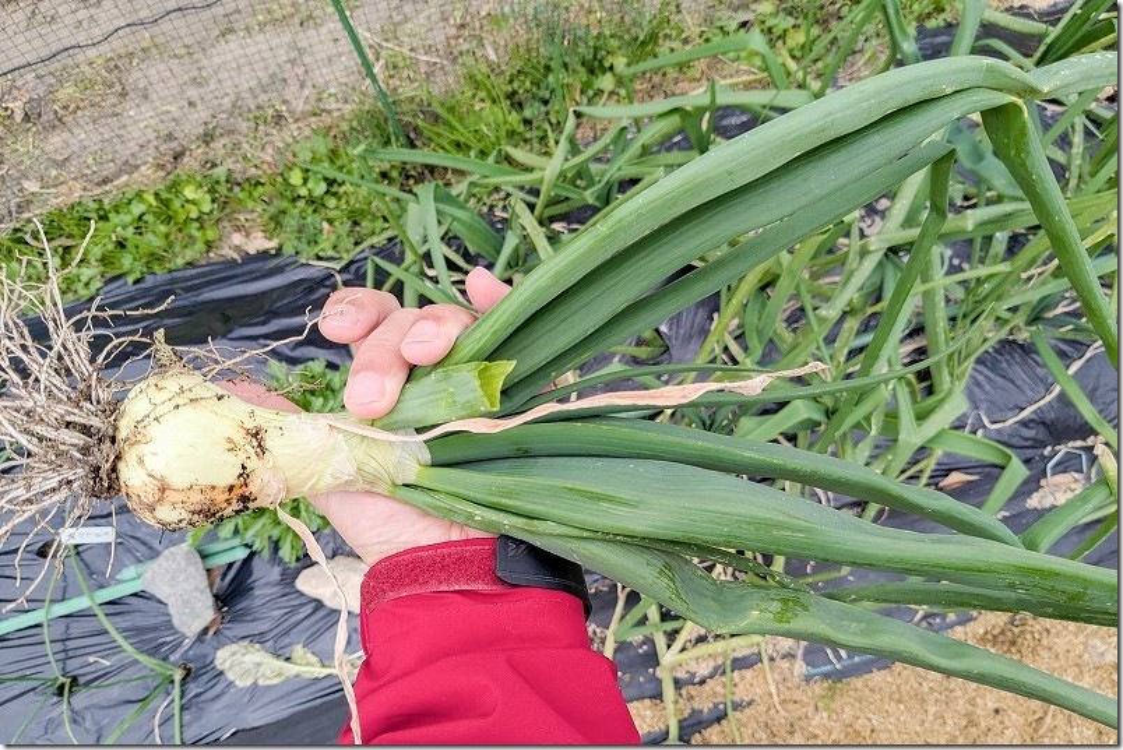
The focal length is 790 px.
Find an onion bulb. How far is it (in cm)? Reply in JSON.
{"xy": [239, 454], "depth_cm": 31.6}
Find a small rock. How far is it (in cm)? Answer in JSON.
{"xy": [182, 588], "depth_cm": 51.9}
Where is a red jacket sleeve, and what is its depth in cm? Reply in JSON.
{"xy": [479, 657], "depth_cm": 30.5}
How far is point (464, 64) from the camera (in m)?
0.623
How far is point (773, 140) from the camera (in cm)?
23.2
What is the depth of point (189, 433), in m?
0.306
